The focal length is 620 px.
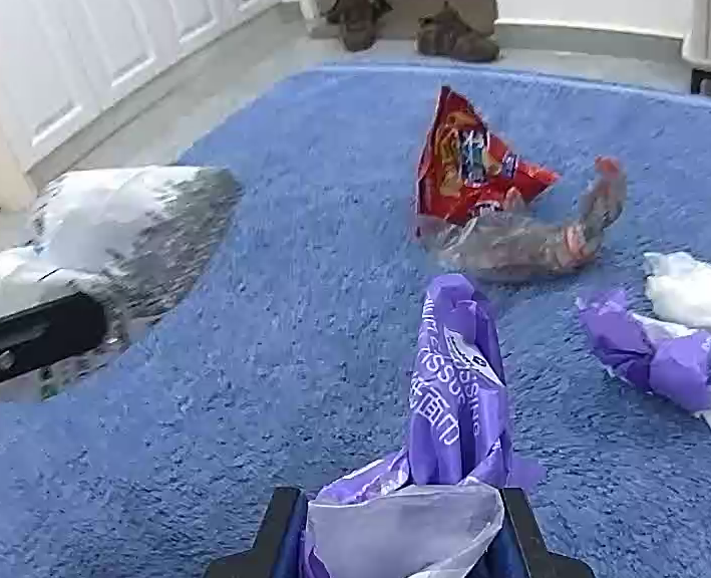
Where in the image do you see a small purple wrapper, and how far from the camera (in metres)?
[653, 353], 0.227 metres

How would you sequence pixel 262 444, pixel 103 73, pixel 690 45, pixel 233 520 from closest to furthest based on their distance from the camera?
pixel 233 520, pixel 262 444, pixel 690 45, pixel 103 73

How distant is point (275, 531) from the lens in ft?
0.329

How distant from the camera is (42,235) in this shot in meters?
0.186

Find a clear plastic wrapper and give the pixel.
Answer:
[538, 243]

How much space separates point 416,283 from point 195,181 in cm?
16.2

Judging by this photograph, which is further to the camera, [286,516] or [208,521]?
[208,521]

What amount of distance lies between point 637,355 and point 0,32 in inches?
78.04

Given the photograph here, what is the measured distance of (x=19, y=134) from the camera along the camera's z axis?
1731 millimetres

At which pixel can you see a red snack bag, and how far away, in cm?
(472,163), 34.0 cm

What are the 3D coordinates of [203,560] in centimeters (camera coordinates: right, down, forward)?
(-6.4, 11.0, 23.2)

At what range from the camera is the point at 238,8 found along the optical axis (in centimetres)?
240.5

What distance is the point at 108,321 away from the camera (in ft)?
0.607

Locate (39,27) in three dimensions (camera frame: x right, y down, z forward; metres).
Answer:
(-1.014, -0.852, 1.678)

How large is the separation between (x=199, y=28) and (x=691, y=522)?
2.469m

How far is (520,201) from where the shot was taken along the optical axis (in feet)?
1.103

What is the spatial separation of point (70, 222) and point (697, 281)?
248 millimetres

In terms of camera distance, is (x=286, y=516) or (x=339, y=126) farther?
(x=339, y=126)

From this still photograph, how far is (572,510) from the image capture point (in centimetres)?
21.3

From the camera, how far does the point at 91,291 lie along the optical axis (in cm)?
18.0
